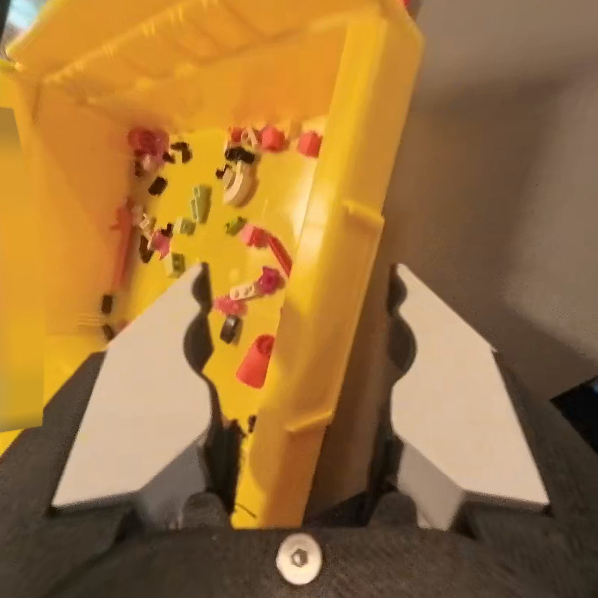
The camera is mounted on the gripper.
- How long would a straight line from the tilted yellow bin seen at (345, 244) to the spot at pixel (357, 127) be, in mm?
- about 36 millimetres
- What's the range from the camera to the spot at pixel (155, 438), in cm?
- about 7.0 centimetres
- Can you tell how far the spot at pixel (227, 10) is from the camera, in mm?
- about 137 millimetres
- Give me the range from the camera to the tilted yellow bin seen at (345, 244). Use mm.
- about 122 millimetres
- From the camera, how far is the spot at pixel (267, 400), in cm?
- about 13.0 centimetres
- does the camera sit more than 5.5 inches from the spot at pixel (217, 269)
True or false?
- true
